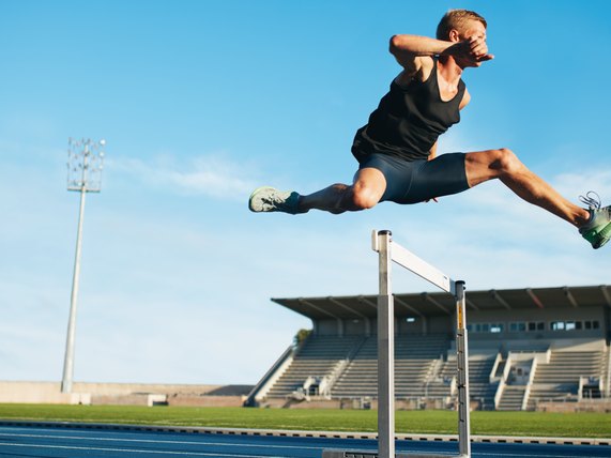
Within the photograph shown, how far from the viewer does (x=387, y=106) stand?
4.48 meters

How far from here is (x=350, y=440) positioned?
13.2 m

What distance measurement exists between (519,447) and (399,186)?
826 centimetres

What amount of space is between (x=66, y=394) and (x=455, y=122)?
116 feet

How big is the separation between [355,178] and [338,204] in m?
0.22

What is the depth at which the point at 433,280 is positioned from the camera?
5822 millimetres

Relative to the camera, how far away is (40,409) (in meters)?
26.1

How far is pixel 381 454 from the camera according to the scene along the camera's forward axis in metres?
4.60

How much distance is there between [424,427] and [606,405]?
53.5 ft

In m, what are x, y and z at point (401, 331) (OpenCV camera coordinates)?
(5.95, 6.31, 45.03)

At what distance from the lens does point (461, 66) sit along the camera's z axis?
4.47 m

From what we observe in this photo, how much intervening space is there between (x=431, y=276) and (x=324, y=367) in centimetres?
3842

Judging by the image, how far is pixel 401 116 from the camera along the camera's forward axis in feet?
14.7

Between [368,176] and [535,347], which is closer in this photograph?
[368,176]

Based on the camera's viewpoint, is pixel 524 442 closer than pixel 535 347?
Yes

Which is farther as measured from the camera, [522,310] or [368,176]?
[522,310]

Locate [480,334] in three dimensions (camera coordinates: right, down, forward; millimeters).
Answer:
(10156, 6098, 42037)

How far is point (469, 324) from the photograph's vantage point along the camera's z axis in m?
42.8

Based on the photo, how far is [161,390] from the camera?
44246 millimetres

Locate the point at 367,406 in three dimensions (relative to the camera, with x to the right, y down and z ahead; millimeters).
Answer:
(2902, 8267, 34105)

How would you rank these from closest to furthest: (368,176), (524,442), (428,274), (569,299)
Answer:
(368,176) < (428,274) < (524,442) < (569,299)

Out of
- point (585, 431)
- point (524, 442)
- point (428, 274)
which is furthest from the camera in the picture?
point (585, 431)

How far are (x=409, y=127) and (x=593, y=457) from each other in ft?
23.5
